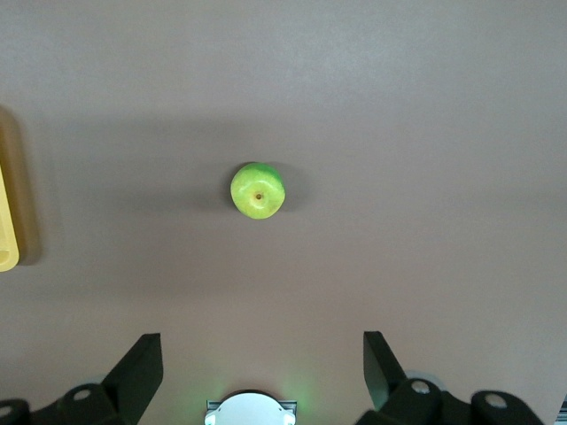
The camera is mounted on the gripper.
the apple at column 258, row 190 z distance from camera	48 centimeters
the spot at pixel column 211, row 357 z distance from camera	67 centimeters
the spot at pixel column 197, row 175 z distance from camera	54 centimeters
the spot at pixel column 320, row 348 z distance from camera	67 centimeters
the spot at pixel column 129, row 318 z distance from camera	63 centimeters
